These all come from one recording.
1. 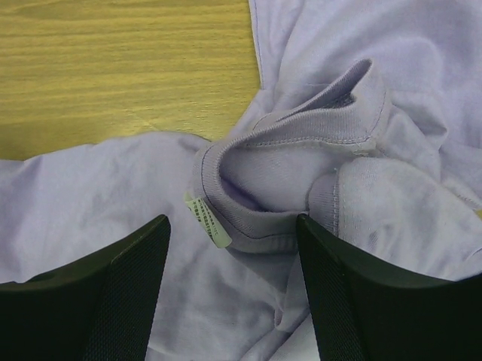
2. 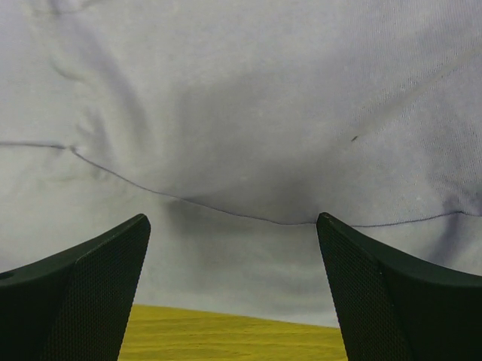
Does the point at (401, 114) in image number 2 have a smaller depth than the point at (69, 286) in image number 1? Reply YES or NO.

NO.

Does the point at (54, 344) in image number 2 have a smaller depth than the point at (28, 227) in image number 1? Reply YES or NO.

YES.

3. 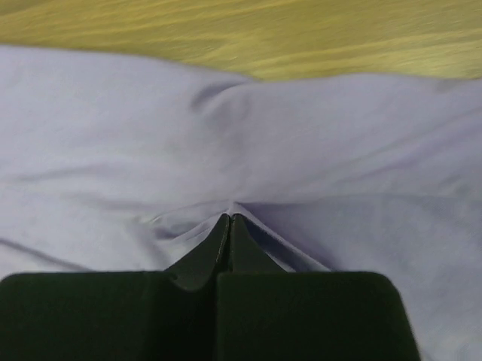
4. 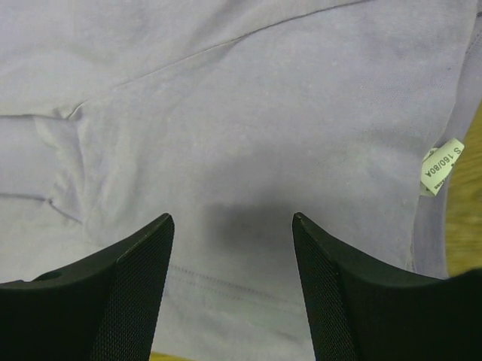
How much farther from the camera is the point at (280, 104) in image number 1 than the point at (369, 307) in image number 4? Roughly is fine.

115 millimeters.

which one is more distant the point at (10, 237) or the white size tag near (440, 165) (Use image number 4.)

The point at (10, 237).

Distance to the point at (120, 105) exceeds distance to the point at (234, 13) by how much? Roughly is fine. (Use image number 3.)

30 millimeters.

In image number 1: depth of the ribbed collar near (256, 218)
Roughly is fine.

134 millimeters.

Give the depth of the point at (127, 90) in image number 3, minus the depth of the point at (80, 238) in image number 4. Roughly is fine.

-27 millimeters.

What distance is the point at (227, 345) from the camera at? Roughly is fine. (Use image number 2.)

194 millimeters.

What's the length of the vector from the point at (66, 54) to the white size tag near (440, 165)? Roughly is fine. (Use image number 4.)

229 millimeters.

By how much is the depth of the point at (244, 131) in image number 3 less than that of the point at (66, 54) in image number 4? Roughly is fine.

25 millimeters.

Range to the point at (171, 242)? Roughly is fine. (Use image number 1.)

205 millimeters.

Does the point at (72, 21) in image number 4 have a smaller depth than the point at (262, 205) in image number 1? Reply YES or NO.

NO.

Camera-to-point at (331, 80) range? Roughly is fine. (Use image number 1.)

171 millimeters.

